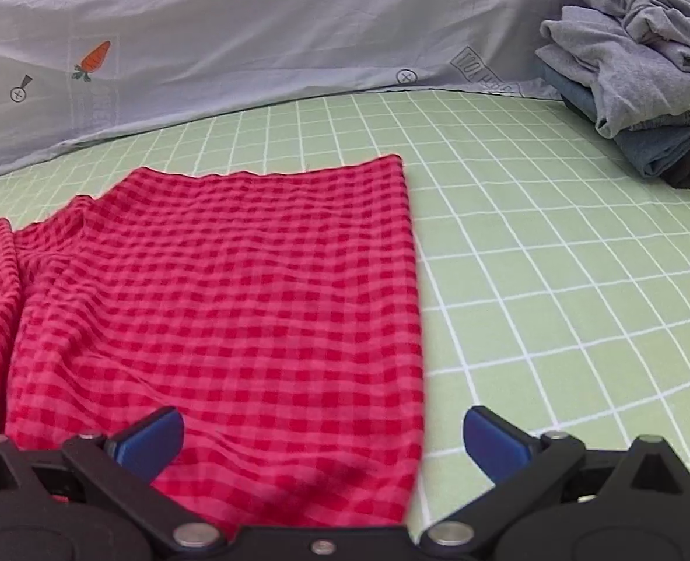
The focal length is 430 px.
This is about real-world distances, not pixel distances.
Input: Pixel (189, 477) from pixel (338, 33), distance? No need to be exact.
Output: 0.59 meters.
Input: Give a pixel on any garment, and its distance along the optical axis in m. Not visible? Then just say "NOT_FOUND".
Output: (225, 318), 0.27 meters
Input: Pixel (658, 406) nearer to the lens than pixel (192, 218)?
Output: Yes.
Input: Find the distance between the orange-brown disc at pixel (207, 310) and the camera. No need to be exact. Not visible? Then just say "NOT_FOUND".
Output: NOT_FOUND
